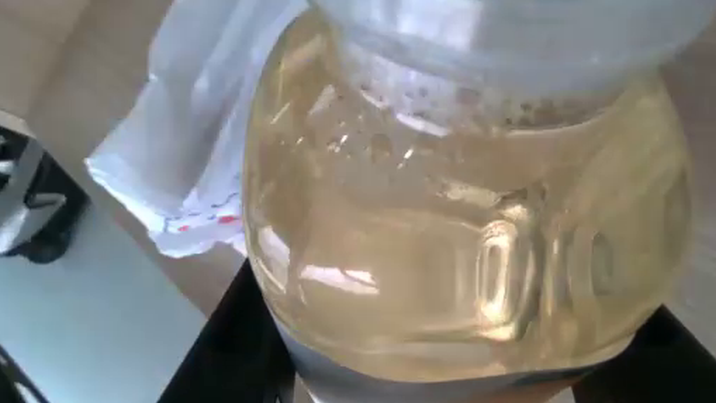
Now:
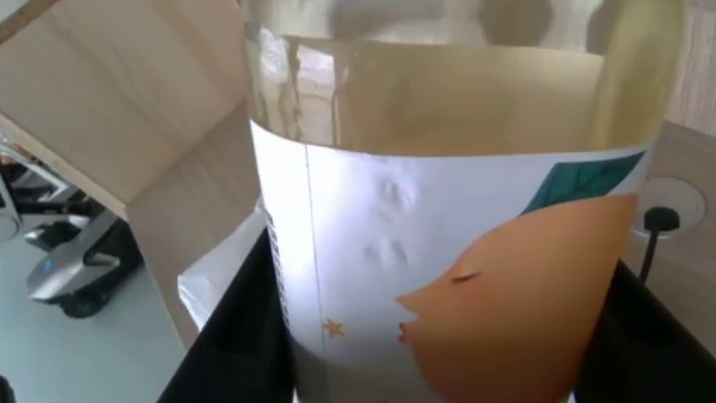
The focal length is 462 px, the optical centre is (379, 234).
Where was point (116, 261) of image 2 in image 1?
[60, 198]
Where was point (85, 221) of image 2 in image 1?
[9, 166]
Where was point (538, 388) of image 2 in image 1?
on the gripper
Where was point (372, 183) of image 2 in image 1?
out of view
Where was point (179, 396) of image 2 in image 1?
on the gripper
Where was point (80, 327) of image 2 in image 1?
[49, 270]
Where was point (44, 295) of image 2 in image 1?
[1, 248]
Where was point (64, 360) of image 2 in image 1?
[47, 304]
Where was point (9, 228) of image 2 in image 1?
out of view
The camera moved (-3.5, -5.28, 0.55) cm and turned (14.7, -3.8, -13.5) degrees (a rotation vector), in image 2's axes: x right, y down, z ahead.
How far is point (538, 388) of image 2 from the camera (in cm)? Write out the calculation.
Match in image 1: it moves with the camera, so can't triangulate
Depth by eye ≈ 8.1 cm
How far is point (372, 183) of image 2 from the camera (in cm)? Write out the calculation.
Match in image 1: out of view, so can't triangulate
Depth by eye ≈ 6.1 cm
